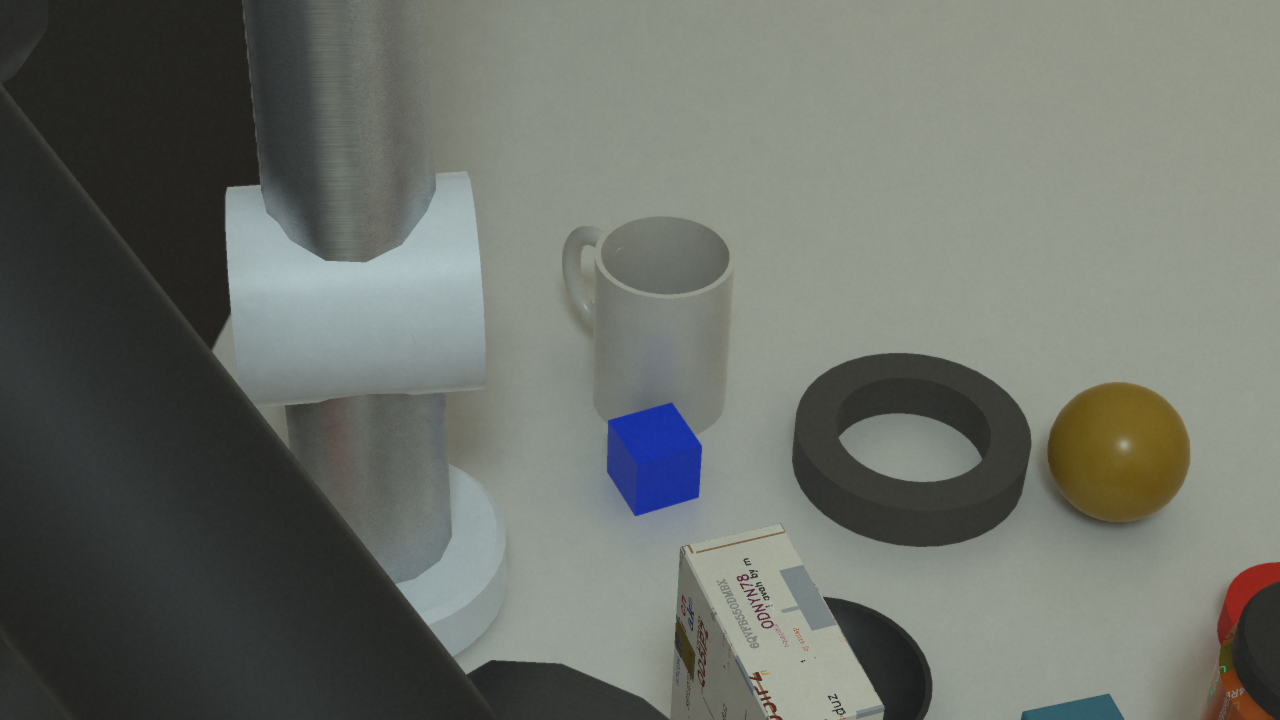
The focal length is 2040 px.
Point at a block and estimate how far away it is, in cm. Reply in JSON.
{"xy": [654, 459], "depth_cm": 96.0}
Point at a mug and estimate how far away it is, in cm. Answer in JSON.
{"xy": [653, 328], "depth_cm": 97.4}
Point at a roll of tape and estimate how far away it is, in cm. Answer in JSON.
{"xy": [898, 499], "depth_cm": 95.8}
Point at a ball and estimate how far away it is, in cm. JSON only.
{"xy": [1118, 452], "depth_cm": 94.1}
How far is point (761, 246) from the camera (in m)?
1.15
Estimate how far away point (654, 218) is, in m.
1.01
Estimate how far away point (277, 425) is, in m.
1.02
